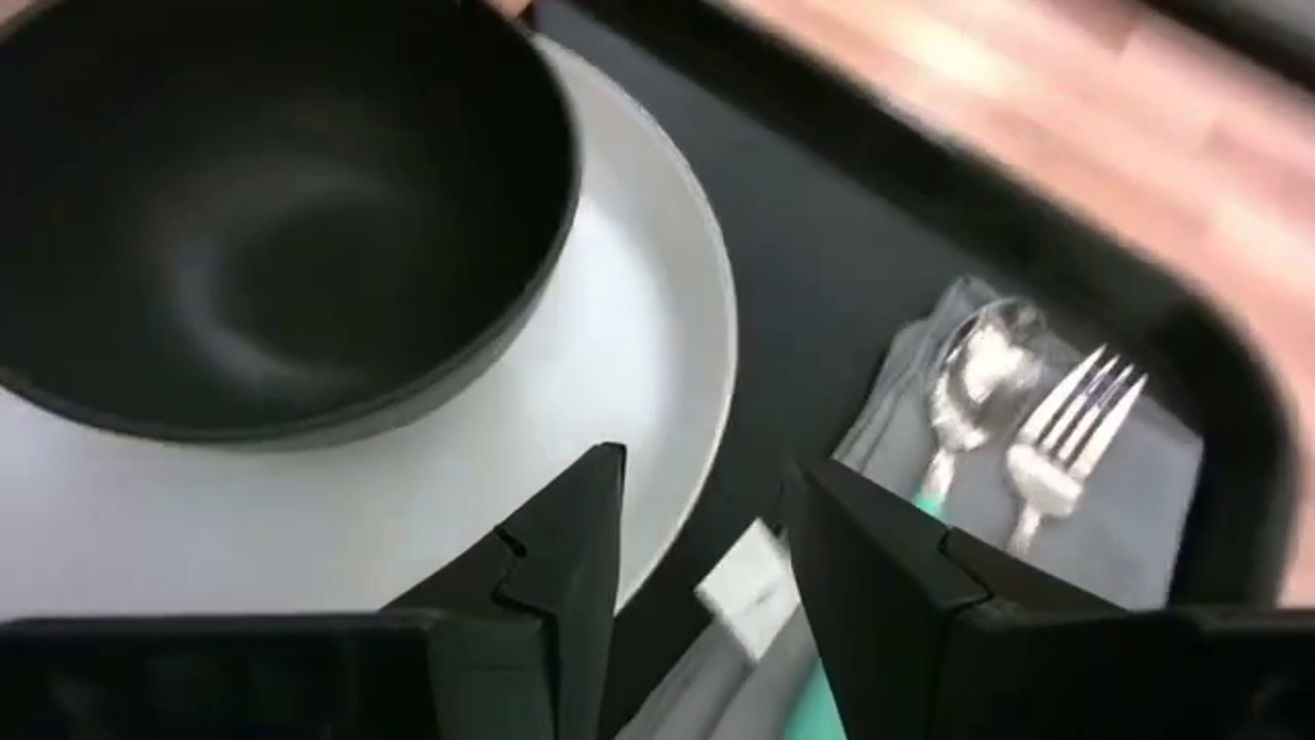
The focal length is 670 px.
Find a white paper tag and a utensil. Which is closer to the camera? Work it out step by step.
White paper tag: at (746, 593), depth: about 19.2 cm
Utensil: at (1071, 428), depth: about 24.6 cm
Compare the depths: 19.2 < 24.6
Closer to the camera: white paper tag
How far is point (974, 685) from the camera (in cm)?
5.5
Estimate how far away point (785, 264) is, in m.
0.266
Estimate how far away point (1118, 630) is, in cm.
4.0
